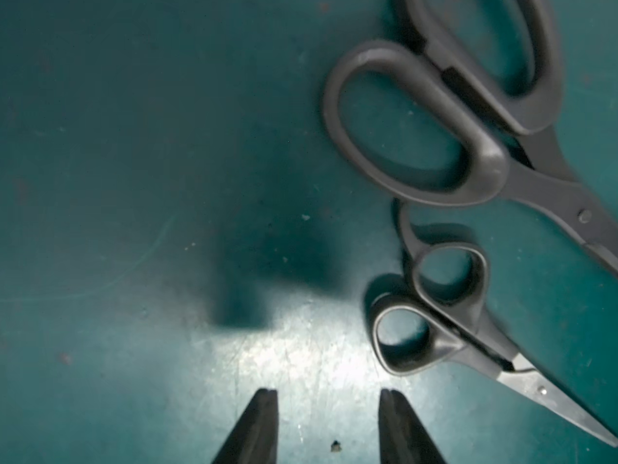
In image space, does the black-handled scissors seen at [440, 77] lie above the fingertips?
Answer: Yes.
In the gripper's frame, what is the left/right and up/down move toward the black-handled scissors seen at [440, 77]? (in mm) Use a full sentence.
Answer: The sideways and vertical offset from the gripper's axis to the black-handled scissors seen at [440, 77] is 32 mm right and 81 mm up.
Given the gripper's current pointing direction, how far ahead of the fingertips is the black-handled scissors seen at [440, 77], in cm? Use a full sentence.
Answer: The fingertips would come level with the black-handled scissors seen at [440, 77] after a forward move of 4.2 cm.
